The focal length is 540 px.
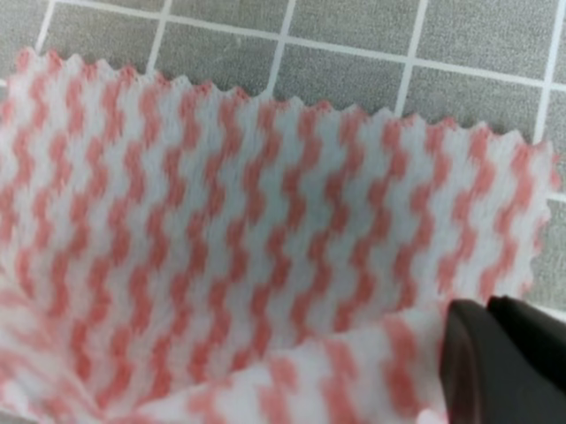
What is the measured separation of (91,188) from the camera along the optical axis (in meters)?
0.204

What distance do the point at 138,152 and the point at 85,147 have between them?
21 millimetres

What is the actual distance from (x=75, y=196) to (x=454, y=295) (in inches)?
5.57

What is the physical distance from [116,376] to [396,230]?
111mm

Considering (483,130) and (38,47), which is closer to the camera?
(483,130)

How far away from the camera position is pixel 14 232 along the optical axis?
0.204 meters

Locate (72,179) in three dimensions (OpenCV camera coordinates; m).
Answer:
(-0.076, -0.018, 0.205)

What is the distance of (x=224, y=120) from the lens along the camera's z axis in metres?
0.203

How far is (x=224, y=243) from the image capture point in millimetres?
195

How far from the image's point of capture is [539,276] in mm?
182

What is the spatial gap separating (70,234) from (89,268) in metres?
0.015

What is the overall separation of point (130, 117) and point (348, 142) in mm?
84

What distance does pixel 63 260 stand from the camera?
0.200m

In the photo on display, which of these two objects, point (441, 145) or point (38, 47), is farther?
point (38, 47)

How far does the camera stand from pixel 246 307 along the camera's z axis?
0.190 m

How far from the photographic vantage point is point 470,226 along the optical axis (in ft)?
0.612

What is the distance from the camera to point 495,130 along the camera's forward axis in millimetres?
192

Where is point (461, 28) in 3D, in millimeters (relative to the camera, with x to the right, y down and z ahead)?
(70, -74, 201)

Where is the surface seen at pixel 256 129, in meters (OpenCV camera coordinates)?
(-0.006, -0.037, 0.201)

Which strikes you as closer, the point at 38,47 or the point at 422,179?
the point at 422,179

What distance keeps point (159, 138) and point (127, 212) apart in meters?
0.031
